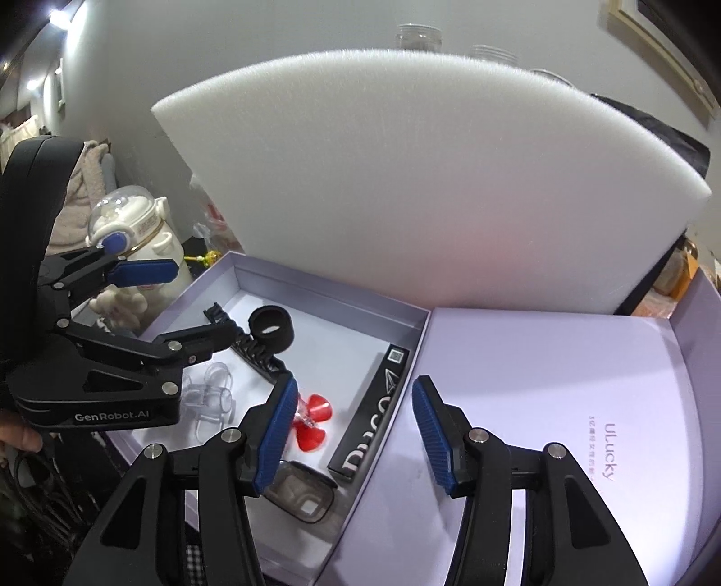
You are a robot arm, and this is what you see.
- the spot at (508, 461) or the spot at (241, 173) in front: the spot at (508, 461)
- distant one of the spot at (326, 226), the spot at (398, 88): the spot at (326, 226)
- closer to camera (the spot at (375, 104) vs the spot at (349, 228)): the spot at (375, 104)
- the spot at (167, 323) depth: 22.1 cm
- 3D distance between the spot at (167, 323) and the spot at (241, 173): 15.8 cm
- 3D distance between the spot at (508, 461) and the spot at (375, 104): 14.0 cm
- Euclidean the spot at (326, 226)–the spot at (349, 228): 1.8 cm
